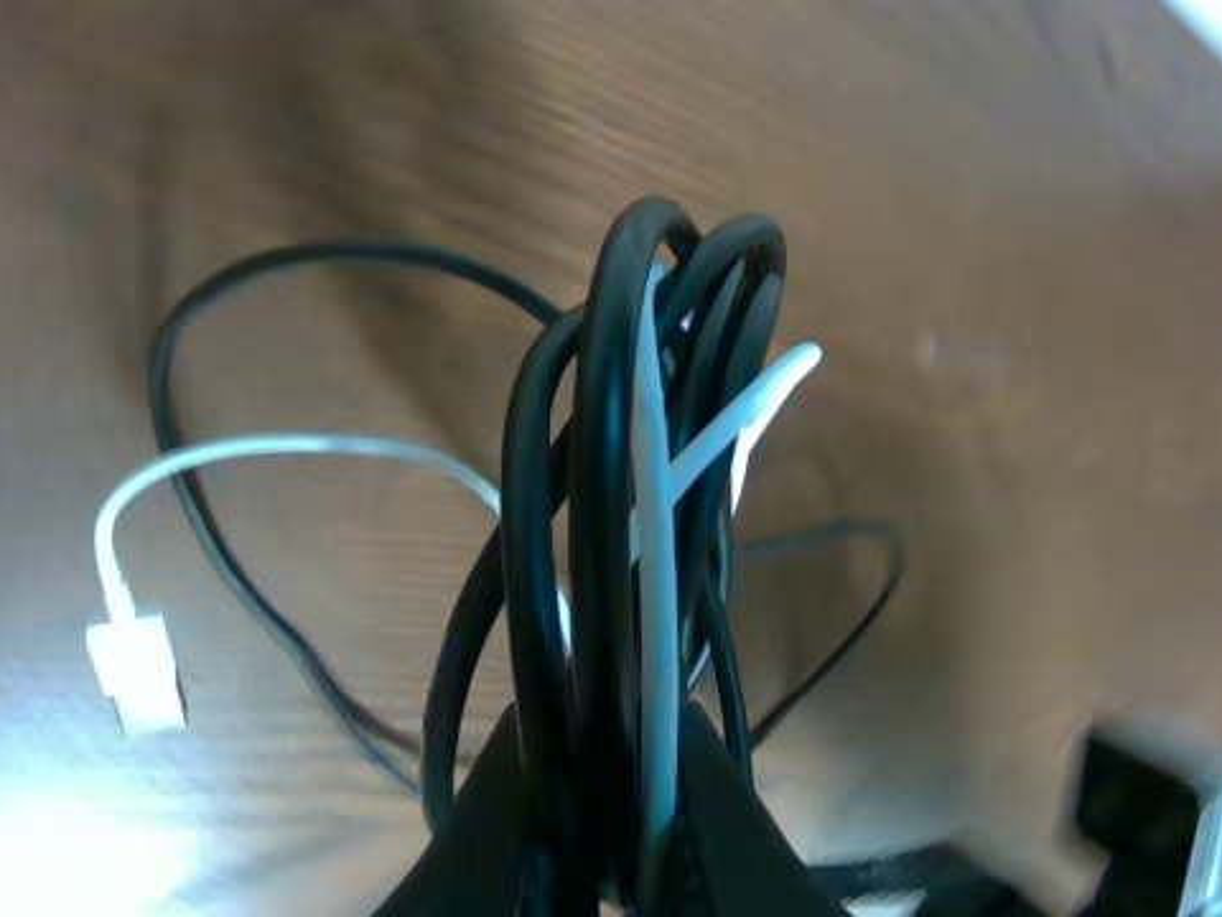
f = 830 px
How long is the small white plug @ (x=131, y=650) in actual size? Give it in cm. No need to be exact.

around 4 cm

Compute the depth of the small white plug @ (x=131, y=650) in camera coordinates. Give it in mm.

244 mm, roughly.

